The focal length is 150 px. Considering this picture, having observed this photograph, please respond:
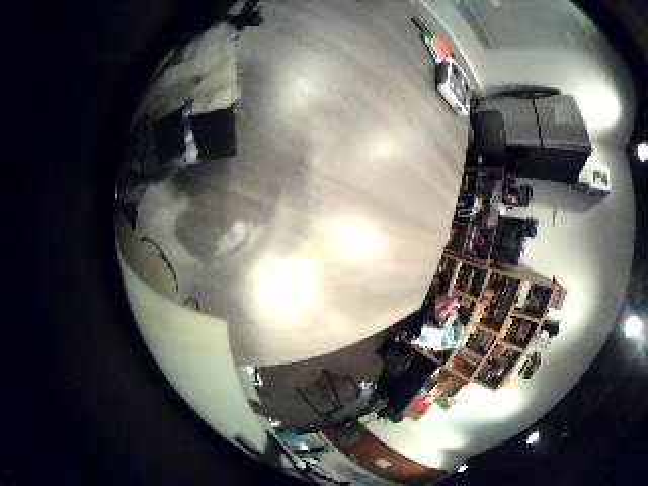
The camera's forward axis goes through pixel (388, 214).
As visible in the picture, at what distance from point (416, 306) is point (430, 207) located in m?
0.326

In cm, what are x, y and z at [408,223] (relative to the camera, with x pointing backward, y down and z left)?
(-35.0, 2.3, -4.5)

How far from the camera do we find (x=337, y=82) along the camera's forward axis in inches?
7.33

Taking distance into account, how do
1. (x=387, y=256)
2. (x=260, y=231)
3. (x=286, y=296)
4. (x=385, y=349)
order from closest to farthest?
(x=260, y=231)
(x=286, y=296)
(x=387, y=256)
(x=385, y=349)

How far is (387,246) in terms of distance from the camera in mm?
315

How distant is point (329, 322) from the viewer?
0.239 meters

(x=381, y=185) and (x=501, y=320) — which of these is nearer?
(x=381, y=185)

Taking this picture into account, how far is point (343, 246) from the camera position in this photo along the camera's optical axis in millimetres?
245

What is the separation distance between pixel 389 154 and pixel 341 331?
375 mm

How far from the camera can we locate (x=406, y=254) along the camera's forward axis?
36.2cm

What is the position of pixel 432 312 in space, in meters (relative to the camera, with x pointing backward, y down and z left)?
(-1.228, 0.919, -0.407)

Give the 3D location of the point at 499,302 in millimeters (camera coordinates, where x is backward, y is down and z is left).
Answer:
(-1377, 1052, -1310)

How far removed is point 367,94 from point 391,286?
0.410 metres

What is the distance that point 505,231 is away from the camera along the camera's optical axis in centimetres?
150.6

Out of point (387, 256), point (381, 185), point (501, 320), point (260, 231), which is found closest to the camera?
point (260, 231)

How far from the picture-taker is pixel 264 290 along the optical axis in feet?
0.531

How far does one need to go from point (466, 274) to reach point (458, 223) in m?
0.694

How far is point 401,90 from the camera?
277 millimetres

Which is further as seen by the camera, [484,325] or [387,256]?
[484,325]

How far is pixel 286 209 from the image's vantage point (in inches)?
7.00

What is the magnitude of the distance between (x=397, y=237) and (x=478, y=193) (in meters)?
1.848

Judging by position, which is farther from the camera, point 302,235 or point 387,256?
point 387,256

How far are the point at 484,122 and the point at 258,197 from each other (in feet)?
5.442
